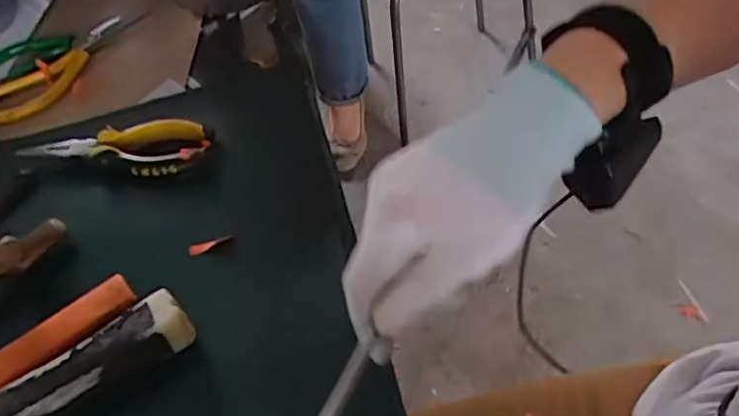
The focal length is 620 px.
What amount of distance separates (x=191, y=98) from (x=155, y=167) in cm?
9.6

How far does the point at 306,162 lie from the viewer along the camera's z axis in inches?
19.14

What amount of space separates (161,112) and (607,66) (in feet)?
1.259

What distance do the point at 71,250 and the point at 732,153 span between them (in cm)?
128.0

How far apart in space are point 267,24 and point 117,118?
163 millimetres

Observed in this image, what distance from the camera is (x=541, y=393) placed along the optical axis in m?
0.545

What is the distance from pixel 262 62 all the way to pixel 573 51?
32.4cm

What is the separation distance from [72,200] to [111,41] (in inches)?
8.43

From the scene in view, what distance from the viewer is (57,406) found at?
0.359 meters

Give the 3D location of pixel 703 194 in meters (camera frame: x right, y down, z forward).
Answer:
(0.709, -0.028, 1.274)

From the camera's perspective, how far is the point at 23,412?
353 millimetres

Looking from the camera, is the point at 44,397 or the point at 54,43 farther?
the point at 54,43

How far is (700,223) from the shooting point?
128.4 cm

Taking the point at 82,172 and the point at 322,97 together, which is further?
the point at 322,97

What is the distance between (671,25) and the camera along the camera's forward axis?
31.9 cm

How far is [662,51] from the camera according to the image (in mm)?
307

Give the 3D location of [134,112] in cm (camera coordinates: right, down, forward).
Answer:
(-20.7, -8.5, 55.7)

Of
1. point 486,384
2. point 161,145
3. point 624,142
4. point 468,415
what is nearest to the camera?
point 624,142

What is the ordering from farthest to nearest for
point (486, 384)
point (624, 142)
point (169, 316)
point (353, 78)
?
point (353, 78) > point (486, 384) > point (169, 316) > point (624, 142)

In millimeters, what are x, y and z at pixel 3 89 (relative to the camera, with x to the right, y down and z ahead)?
(-334, -108, 580)

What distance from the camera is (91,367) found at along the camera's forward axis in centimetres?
36.5

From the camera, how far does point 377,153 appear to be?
1.604m

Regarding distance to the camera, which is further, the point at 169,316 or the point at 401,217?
the point at 169,316
